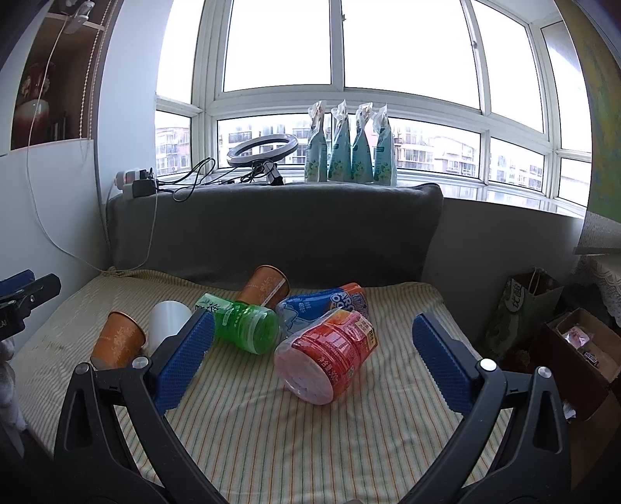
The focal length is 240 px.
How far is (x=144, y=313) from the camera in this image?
1.168 feet

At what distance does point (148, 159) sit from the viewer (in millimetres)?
682

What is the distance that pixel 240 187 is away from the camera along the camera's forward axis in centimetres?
45.8

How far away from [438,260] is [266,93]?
1098 millimetres

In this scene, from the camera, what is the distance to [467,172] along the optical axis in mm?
1131

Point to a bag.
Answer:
[520, 310]

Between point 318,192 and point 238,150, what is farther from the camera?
point 238,150

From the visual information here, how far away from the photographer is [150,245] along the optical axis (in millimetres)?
482

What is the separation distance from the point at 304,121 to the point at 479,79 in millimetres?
1122

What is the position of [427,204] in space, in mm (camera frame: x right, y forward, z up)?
(229, 431, 82)

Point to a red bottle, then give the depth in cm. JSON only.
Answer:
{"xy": [330, 357], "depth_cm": 20.1}

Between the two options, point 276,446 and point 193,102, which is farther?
point 193,102

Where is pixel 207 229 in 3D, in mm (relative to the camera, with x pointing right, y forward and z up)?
(-221, 469, 34)

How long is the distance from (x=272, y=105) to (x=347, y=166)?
2.370 feet

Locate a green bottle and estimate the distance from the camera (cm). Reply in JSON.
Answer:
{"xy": [245, 326], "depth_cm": 27.3}

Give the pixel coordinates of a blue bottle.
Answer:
(326, 306)

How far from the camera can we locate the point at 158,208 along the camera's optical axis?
1.499 feet

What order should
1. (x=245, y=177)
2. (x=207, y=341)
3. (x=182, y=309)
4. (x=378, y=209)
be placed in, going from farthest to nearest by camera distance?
(x=245, y=177), (x=378, y=209), (x=182, y=309), (x=207, y=341)

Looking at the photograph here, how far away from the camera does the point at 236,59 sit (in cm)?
96.4

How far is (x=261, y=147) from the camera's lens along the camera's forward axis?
0.817 m

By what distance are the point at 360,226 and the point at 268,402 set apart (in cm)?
34.8
